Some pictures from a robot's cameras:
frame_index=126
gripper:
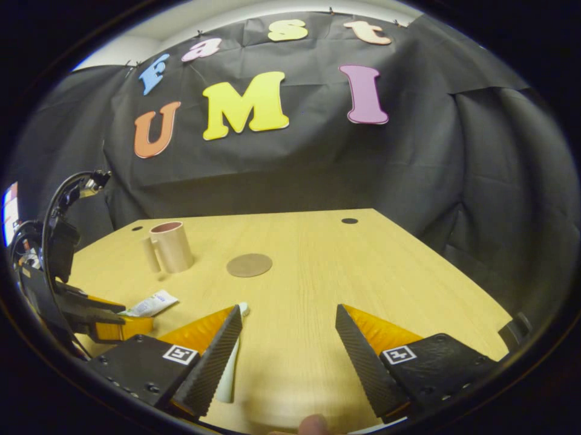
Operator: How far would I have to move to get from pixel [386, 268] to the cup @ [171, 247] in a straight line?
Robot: 16.7 inches
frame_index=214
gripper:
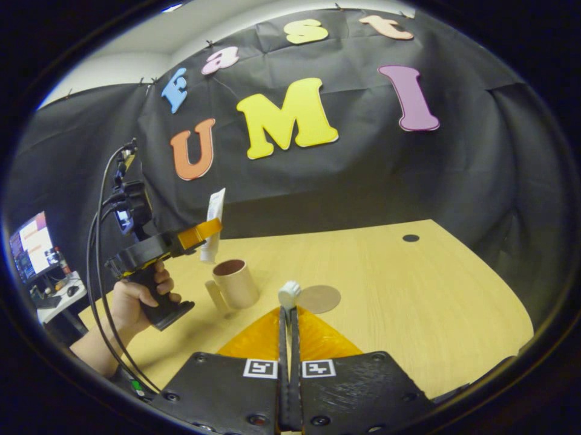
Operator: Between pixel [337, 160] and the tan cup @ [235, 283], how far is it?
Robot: 20.3 inches
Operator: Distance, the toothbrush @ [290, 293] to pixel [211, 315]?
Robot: 12.9 inches
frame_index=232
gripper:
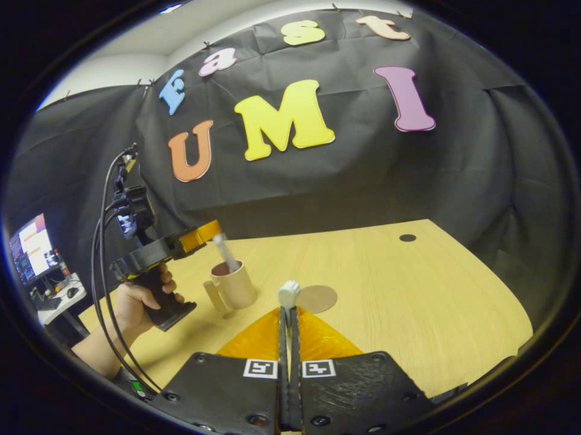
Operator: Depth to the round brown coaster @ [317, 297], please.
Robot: 14.5 inches
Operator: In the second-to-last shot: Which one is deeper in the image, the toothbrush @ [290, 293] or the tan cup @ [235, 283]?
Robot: the tan cup
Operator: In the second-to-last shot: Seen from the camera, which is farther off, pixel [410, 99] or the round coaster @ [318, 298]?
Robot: pixel [410, 99]
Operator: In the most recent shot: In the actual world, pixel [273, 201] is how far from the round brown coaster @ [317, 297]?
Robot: 18.1 inches
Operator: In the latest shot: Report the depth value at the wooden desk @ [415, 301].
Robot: 10.7 inches
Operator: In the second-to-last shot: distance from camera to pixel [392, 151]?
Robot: 20.8 inches
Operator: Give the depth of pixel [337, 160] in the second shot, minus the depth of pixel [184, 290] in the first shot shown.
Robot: 12.3 inches
